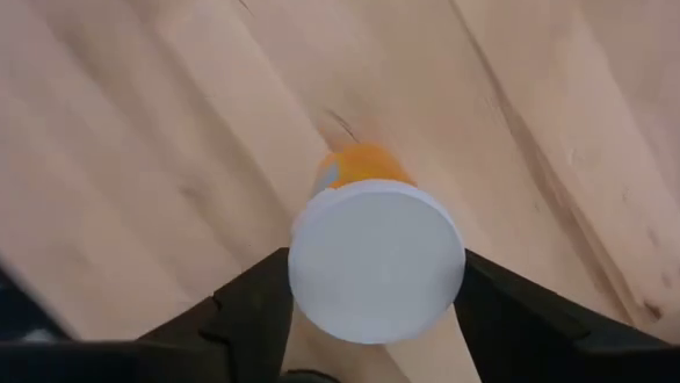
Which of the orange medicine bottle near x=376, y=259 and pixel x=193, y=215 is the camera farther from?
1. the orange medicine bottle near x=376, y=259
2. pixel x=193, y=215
2.
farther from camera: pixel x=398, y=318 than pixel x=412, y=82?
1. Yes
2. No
2.
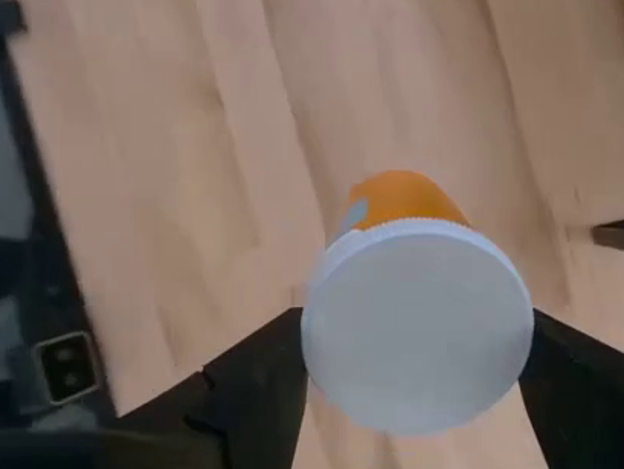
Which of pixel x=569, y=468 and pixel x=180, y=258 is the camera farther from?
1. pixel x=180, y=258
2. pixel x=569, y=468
1.
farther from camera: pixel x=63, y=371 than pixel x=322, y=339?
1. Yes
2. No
1.
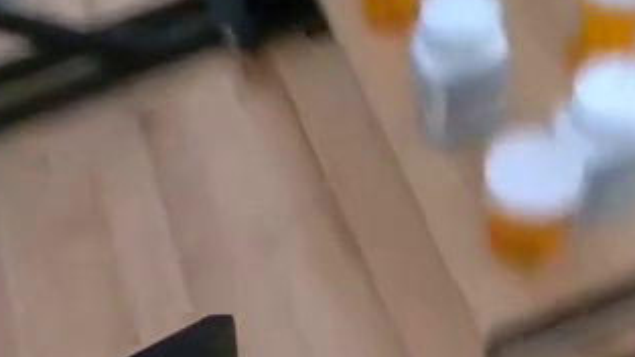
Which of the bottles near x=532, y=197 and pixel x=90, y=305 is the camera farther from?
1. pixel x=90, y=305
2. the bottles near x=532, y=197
1.
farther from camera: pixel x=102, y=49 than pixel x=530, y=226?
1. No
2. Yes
2.
